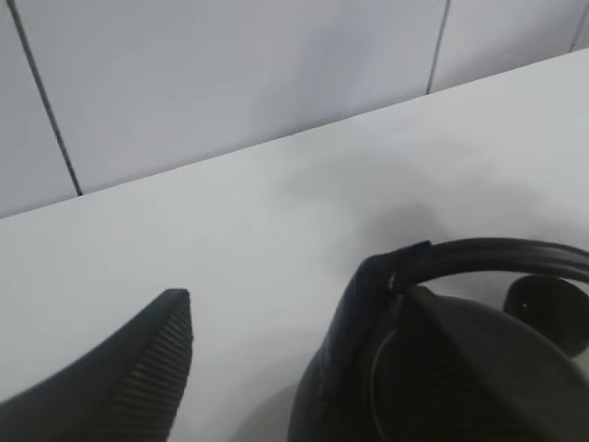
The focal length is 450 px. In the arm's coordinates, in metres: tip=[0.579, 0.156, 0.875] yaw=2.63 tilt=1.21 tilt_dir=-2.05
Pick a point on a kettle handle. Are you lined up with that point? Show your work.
Kettle handle: pixel (479, 258)
Spot straight below the gripper: below the picture
Gap right in the picture ≈ 0.054 m
Gap up in the picture ≈ 0.016 m
Picture right, in the arm's axes = (cos(yaw), sin(yaw)) = (cos(2.63), sin(2.63)) = (-0.872, 0.490)
Picture up, in the arm's axes = (-sin(yaw), cos(yaw)) = (-0.490, -0.872)
Move = gap right * picture right + gap up * picture up = 0.054 * (-0.872, 0.490) + 0.016 * (-0.490, -0.872) = (-0.055, 0.013) m
Target = tip + move = (0.579, 0.156) + (-0.055, 0.013) = (0.524, 0.169) m
Length of the move = sqrt((-0.055)^2 + 0.013^2) = 0.057 m
Lined up (within 0.02 m)? 0.057 >= 0.02, so no
